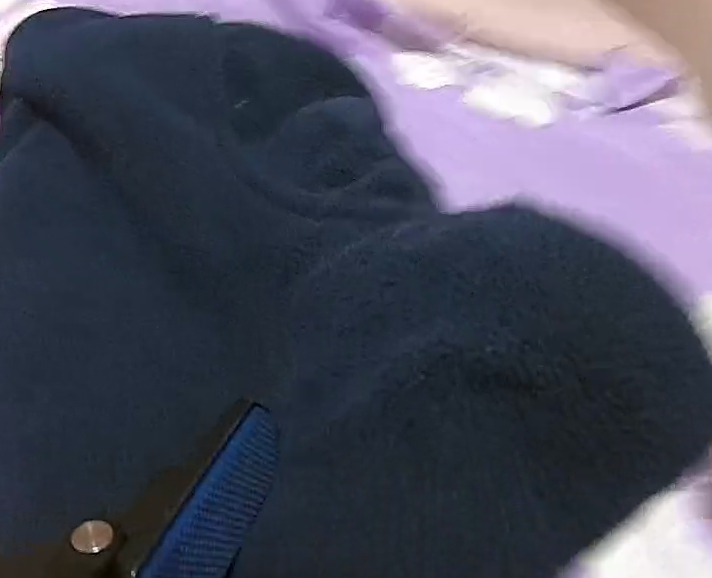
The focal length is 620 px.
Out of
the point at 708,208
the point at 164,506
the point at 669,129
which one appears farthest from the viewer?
the point at 669,129

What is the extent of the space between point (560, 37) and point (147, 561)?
0.621m

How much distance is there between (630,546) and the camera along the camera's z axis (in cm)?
20.2

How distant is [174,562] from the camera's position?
0.081 m

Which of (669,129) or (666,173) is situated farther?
(669,129)

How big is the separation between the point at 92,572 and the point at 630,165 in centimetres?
47.4

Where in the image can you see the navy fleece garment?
(236, 308)

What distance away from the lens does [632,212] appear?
15.51 inches

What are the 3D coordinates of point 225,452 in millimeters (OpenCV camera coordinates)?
(-23, 28, 102)

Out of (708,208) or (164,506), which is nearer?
(164,506)

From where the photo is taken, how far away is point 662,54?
0.602 metres

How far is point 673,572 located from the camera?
19.3cm

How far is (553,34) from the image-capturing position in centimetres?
56.7

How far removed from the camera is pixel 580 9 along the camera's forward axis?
61.7cm

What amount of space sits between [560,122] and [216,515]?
47.2cm

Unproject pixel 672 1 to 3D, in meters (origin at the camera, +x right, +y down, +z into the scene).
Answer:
(0.674, -0.642, 1.119)

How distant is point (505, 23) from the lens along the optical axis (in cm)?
55.1
